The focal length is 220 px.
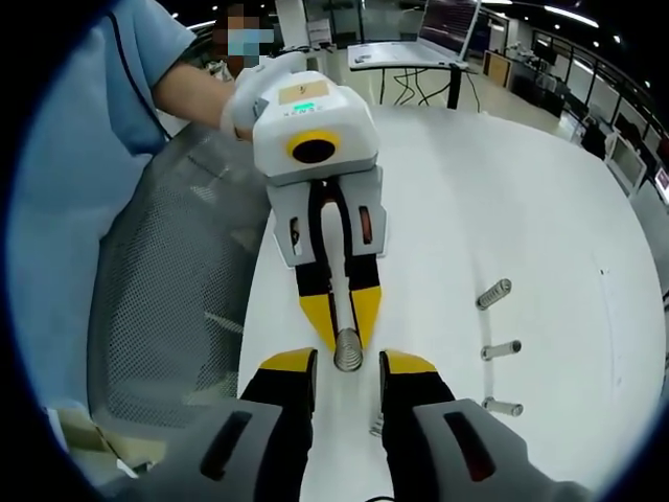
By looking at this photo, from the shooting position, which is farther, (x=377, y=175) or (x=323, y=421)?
(x=323, y=421)

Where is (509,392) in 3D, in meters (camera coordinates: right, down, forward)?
(0.178, 0.147, 0.153)

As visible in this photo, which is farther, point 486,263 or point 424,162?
point 424,162

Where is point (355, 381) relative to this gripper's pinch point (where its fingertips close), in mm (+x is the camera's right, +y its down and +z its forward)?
(8, 59, 63)

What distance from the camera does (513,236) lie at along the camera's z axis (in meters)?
0.24

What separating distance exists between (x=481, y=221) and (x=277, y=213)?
0.26 m

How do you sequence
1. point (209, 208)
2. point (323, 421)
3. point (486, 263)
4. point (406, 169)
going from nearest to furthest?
point (323, 421)
point (486, 263)
point (209, 208)
point (406, 169)

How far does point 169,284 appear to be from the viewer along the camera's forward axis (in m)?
0.19

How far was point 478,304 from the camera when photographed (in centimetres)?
20.8

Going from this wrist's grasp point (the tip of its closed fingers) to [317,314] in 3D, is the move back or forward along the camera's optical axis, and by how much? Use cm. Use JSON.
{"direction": "forward", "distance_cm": 2.8}

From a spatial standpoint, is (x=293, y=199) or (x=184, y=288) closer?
(x=293, y=199)

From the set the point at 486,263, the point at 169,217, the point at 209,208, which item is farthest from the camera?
the point at 209,208

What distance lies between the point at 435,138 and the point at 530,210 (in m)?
0.23

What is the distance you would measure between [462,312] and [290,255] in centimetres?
18.5

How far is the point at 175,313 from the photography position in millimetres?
185

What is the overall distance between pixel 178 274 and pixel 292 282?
138mm

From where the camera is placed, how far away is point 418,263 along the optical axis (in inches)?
9.58

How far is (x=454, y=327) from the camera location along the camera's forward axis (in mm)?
202

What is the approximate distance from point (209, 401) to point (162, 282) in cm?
14.6

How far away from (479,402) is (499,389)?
0.03 metres

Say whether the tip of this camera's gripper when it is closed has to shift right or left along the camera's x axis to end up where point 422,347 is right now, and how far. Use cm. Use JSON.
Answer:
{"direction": "right", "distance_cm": 7.4}

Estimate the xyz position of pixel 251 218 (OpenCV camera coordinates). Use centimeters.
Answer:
(-14.0, -5.7, 31.3)

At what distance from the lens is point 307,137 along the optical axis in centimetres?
9.4

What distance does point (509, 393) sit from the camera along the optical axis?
15.2 cm

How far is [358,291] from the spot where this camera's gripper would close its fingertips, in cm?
4.7

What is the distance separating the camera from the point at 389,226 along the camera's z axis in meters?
0.27

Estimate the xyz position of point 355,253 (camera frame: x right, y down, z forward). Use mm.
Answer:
(8, -1, 151)
